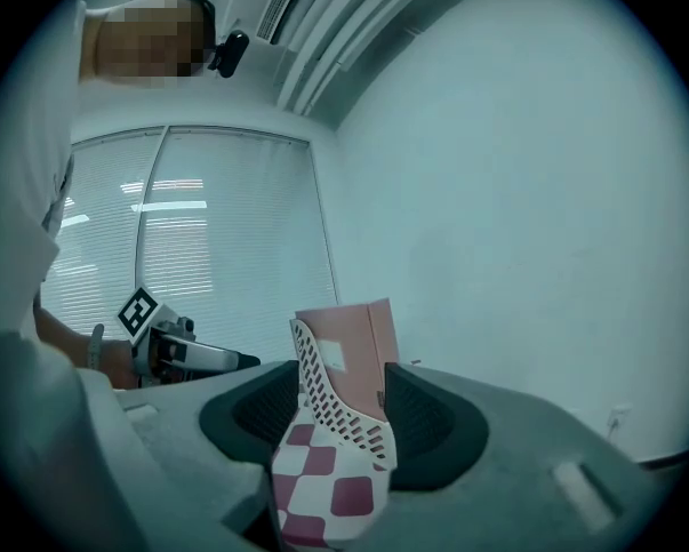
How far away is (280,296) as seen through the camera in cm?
89.0

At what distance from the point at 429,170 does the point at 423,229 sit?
0.30 m

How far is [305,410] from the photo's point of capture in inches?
17.96

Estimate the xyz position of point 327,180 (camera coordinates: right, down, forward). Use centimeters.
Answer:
(-12.5, -70.2, 116.8)

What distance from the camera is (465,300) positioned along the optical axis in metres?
0.69

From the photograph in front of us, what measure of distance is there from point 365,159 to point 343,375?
4.266ft

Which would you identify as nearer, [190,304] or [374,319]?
[374,319]

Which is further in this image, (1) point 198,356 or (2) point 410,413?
(1) point 198,356

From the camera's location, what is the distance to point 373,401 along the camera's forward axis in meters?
0.24

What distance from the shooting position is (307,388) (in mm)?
386

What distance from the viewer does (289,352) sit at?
2.816ft

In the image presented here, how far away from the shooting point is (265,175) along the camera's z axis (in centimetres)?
94.4

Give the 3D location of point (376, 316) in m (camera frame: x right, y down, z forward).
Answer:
(0.047, 0.059, 0.248)

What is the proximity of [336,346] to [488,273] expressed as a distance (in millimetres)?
693

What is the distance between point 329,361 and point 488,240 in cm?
74.1

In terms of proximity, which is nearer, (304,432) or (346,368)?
(346,368)

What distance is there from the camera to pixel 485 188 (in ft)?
1.82

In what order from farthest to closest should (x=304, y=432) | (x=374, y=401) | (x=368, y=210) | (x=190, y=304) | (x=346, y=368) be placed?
1. (x=368, y=210)
2. (x=190, y=304)
3. (x=304, y=432)
4. (x=346, y=368)
5. (x=374, y=401)

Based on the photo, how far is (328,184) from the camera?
45.92 inches

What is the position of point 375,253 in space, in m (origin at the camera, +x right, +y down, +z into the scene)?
(0.203, -0.151, 1.123)

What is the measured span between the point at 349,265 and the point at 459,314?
2.314 feet

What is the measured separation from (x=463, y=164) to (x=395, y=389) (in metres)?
0.92

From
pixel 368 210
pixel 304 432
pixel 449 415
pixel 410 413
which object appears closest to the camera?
pixel 449 415
